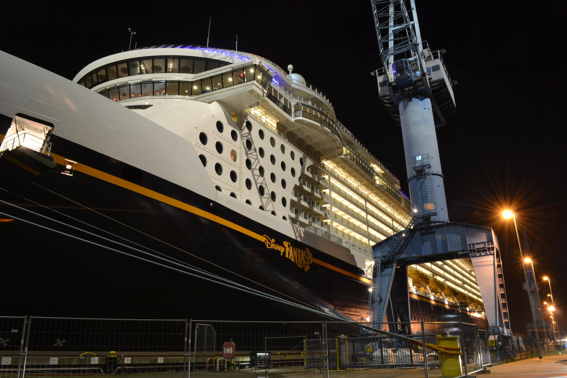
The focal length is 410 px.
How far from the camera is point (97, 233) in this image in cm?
961

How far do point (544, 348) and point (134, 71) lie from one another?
84.7ft

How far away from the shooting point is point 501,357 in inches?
590

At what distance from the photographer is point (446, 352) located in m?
7.75

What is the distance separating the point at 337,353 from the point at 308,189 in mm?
8594

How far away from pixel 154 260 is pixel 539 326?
1898cm

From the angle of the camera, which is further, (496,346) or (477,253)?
(477,253)

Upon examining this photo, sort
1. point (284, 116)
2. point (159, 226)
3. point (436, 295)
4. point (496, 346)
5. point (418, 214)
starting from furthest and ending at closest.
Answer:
point (436, 295) > point (418, 214) > point (284, 116) > point (496, 346) > point (159, 226)

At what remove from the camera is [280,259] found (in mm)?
14625

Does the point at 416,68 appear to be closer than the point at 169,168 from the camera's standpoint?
No

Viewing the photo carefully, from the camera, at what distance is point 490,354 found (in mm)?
13844

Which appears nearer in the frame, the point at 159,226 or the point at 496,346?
the point at 159,226

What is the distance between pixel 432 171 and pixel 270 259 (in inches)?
515

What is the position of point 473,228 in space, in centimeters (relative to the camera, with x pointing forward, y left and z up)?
(1989, -915, -191)

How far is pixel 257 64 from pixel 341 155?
9305mm

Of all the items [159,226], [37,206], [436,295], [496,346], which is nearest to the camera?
[37,206]

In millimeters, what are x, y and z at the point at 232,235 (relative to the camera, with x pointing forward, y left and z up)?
(12391, 1517, -1402)

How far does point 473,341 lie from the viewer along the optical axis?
9883mm

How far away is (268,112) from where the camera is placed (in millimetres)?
18047

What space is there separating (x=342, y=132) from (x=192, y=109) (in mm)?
13893

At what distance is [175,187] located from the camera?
35.3 ft

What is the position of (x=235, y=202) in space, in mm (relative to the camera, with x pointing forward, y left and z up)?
(12695, 1490, -425)

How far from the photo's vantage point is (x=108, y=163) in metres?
9.46
